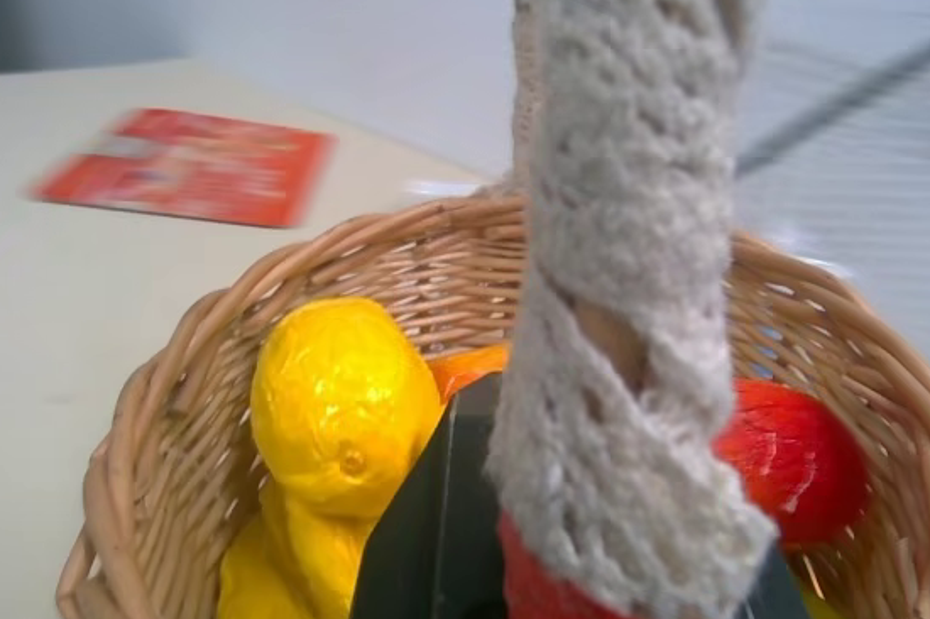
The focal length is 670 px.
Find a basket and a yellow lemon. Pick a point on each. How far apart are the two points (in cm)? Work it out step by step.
Basket: pixel (452, 308), depth ≈ 24.7 cm
Yellow lemon: pixel (345, 406), depth ≈ 15.6 cm
Difference across the image ≈ 3.4 cm
Depth difference = 24.7 − 15.6 = 9.1 cm
Distance = √(difference across the image² + depth difference²) = √(3.4² + 9.1²) = 9.7 cm
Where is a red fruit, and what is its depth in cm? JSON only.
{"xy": [797, 457], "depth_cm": 17.3}
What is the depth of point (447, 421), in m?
0.082
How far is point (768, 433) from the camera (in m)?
0.175
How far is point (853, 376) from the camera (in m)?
0.186
